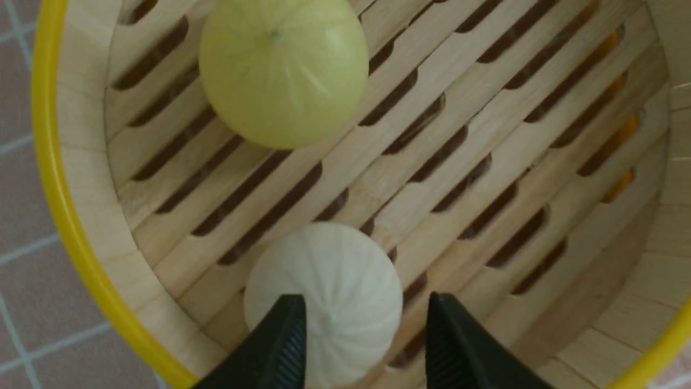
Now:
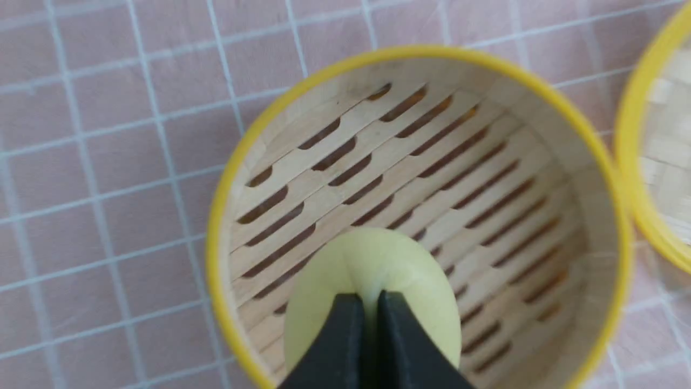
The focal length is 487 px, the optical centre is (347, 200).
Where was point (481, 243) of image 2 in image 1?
[509, 88]
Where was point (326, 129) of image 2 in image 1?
out of view
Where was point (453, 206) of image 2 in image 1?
[462, 31]
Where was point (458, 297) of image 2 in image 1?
[476, 176]
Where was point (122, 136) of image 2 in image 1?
out of view
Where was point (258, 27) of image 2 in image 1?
out of view
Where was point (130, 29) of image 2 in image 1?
out of view
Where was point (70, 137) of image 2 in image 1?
out of view
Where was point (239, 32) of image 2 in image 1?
out of view
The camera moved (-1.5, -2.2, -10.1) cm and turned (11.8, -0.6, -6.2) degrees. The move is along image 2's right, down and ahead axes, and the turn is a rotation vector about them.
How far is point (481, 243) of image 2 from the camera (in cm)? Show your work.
Match in image 1: (509, 88)
Lens distortion: small
Corrected for the turn = (509, 88) rotated by (-11.8, 0.6, 6.2) degrees = (517, 208)
Shift in x = 517 - 481 = 36 px
Pixels from centre = 517 - 347 = 170 px
Depth = (focal length * move right - pixels from centre * move ahead) / shift = (487 * (-1.5) - 170 * (-10.1)) / 36 = (-730.5 - (-1717)) / 36 = 986.5 / 36 = 27.4 cm
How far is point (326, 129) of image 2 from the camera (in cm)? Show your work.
Match in image 1: out of view, so can't triangulate
Depth: about 27.9 cm
